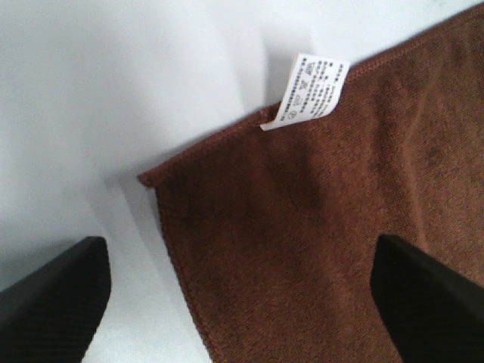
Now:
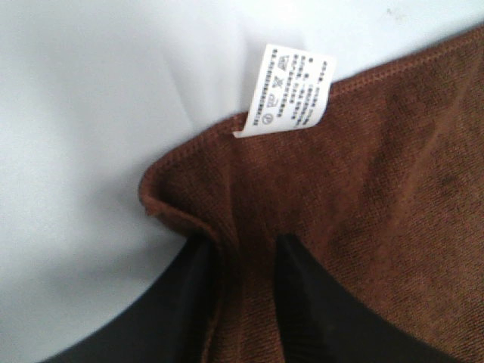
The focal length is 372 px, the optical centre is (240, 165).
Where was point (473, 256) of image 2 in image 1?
[455, 214]
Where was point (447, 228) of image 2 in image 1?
[434, 191]
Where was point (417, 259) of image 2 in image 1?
[414, 218]
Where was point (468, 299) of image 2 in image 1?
[453, 249]
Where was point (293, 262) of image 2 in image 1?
on the gripper
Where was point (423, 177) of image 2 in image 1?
[415, 150]
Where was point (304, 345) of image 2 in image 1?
on the gripper
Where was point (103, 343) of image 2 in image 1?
on the gripper
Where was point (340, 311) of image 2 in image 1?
on the gripper
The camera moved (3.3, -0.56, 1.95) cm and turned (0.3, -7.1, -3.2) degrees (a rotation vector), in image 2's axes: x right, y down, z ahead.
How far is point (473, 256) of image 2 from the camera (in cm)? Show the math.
Match in image 1: (455, 214)
Lens distortion: small
With the camera's turn undone = (455, 214) rotated by (-0.3, 7.1, 3.2) degrees = (518, 235)
Shift in x = 518 - 473 = 45 px
Pixels from centre = 518 - 240 = 278 px
Depth = (focal length × move right - pixels from centre × move ahead) / shift = (372 × 3.3 - 278 × 1.95) / 45 = (1227.6 - 542.1) / 45 = 685.5 / 45 = 15.2 cm
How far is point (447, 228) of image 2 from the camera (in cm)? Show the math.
Match in image 1: (434, 191)
Lens distortion: small
With the camera's turn undone = (434, 191) rotated by (-0.3, 7.1, 3.2) degrees = (495, 208)
Shift in x = 495 - 447 = 48 px
Pixels from centre = 495 - 240 = 255 px
Depth = (focal length × move right - pixels from centre × move ahead) / shift = (372 × 3.3 - 255 × 1.95) / 48 = (1227.6 - 497.25) / 48 = 730.35 / 48 = 15.2 cm
